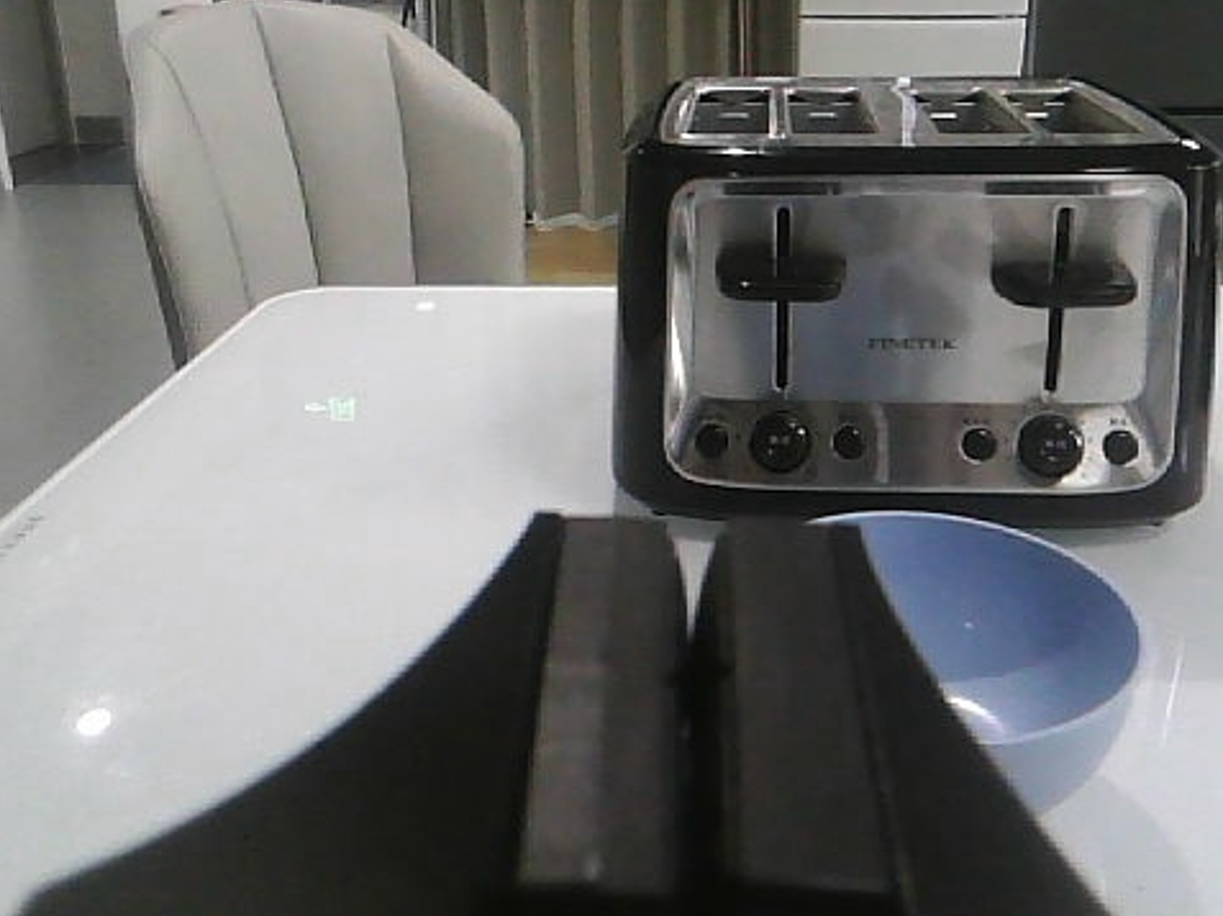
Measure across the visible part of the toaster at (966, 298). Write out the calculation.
Physical span ≈ 24.9 cm
Edge pixels: (620, 289), (1214, 306)
Span in the image = sqrt((1214 - 620)^2 + (306 - 289)^2) = 594 px
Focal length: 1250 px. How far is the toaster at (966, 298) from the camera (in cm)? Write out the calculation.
Depth = focal length * physical span / span in the image = 1250 * 24.9 / 594 = 52.4 cm
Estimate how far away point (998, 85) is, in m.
0.693
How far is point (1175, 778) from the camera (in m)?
0.411
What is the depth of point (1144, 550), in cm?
55.6
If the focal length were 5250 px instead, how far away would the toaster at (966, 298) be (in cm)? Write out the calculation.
Depth = focal length * physical span / span in the image = 5250 * 24.9 / 594 = 220.1 cm
